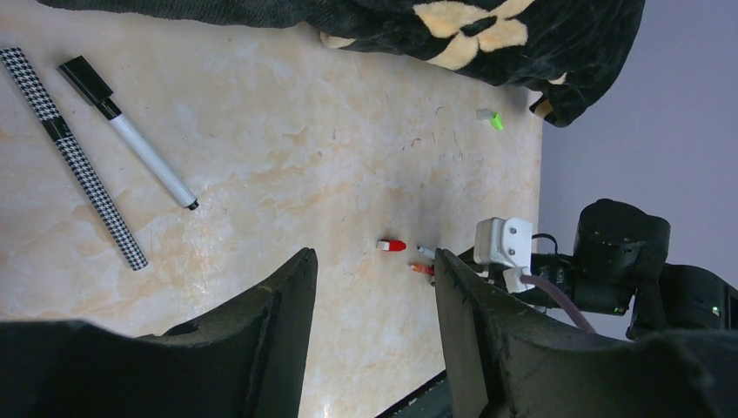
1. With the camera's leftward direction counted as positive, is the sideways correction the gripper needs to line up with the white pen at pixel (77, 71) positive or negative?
positive
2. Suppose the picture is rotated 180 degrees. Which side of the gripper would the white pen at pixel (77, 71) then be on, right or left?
right
